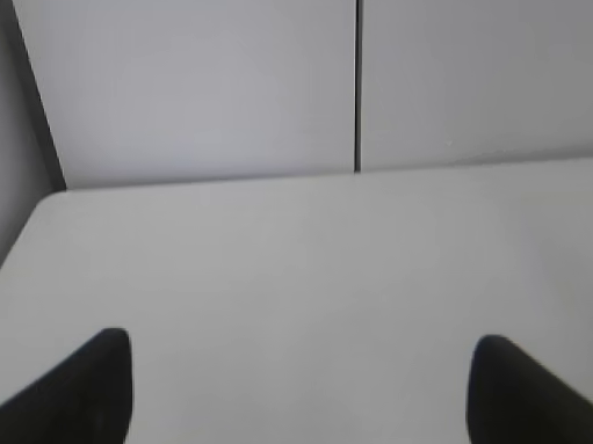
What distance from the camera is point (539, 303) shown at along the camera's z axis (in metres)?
0.525

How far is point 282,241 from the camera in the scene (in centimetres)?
61.7

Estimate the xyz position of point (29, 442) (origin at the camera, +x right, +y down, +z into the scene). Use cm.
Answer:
(-3.5, 2.9, 7.6)

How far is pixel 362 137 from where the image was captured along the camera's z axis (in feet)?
2.312

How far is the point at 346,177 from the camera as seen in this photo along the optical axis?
0.724 m

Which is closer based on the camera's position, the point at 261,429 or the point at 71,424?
the point at 71,424

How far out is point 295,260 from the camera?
23.21 inches

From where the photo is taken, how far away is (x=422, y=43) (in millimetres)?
638

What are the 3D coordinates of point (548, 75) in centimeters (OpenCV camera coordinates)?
(29.4, -17.1, 66.5)

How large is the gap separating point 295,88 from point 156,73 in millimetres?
160

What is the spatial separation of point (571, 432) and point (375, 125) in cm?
63.6

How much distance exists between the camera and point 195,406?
449mm

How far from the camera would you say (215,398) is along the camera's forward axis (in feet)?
1.491

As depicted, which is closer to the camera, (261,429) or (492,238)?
(261,429)

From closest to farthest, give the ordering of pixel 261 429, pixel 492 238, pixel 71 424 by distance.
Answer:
pixel 71 424, pixel 261 429, pixel 492 238

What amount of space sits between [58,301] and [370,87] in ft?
1.341

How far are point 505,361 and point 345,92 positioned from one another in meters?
0.596

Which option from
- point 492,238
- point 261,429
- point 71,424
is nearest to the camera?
point 71,424

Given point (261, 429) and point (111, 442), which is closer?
point (111, 442)

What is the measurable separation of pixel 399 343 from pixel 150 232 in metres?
0.309

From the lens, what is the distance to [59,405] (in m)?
0.084

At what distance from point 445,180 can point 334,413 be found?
1.210ft

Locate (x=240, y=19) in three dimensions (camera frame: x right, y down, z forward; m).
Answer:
(-0.060, -0.220, 0.614)
